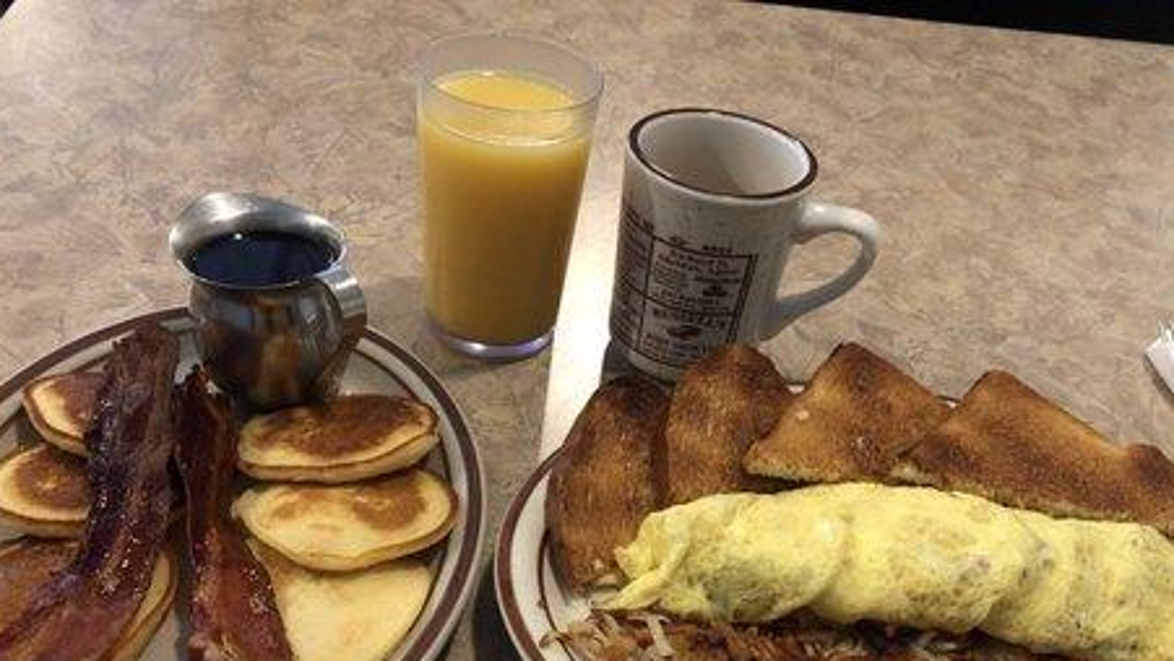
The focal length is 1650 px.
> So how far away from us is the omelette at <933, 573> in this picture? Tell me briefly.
Its depth is about 52.3 centimetres.
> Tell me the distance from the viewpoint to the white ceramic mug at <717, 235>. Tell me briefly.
Estimated at 59.8 centimetres.
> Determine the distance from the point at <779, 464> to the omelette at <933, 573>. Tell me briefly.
approx 6.7 centimetres
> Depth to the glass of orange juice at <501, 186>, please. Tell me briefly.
Roughly 61.6 centimetres from the viewpoint.
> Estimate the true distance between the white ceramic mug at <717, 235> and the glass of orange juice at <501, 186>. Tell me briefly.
About 8.4 centimetres, straight-line.
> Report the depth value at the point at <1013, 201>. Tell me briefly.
Close to 82.3 centimetres.
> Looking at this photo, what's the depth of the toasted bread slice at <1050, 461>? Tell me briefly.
Approximately 57.9 centimetres.
